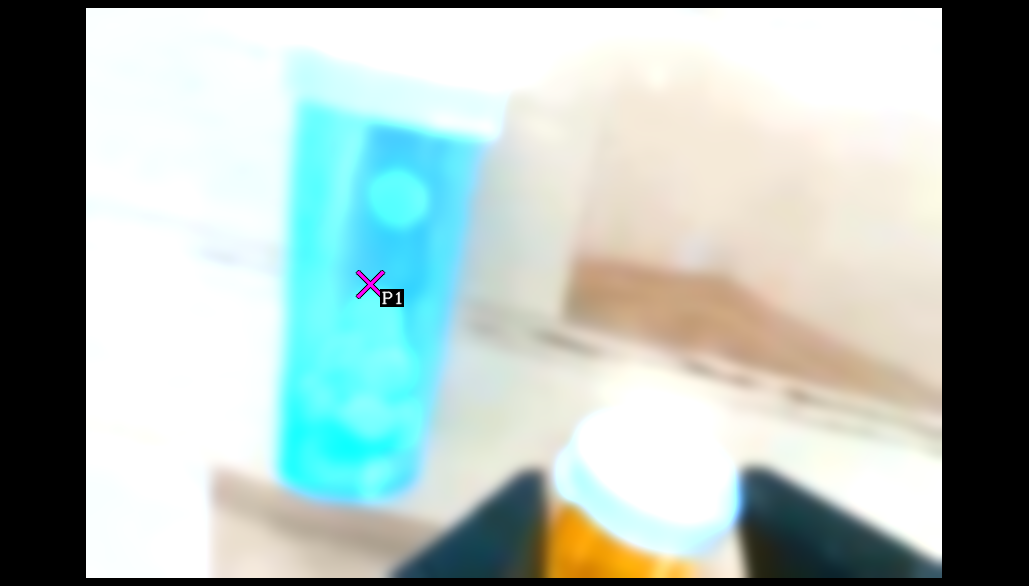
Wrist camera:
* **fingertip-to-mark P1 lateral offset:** 1.7 inches left.
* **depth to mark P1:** 4.0 inches.
